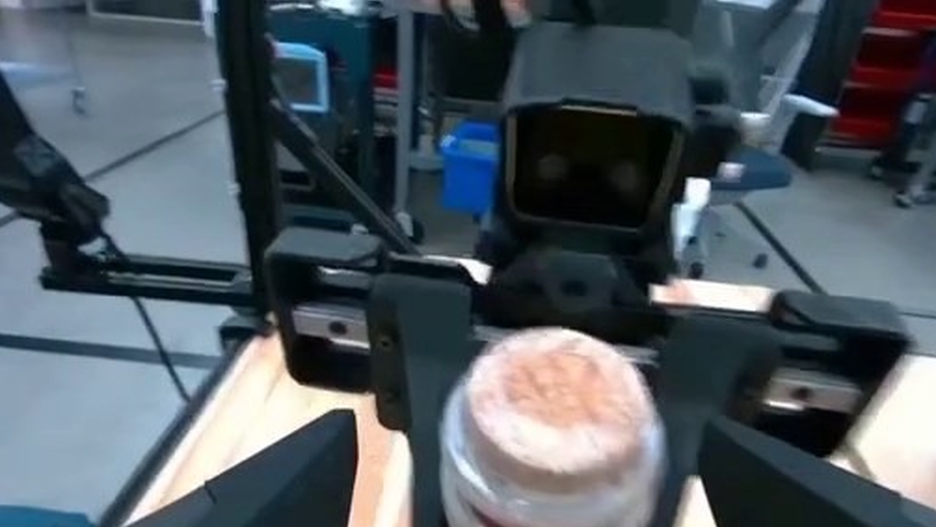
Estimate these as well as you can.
**Question:** Is the cork lid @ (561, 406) wider than 6 cm across?
**Answer:** no

**Question:** Relative to the white-lidded spice jar @ (553, 464), how far left/right, up/down and forward/back is the cork lid @ (561, 406), using the camera's directions? Use cm.
**Answer:** right by 0.2 cm, then up by 0.8 cm, then forward by 0.7 cm

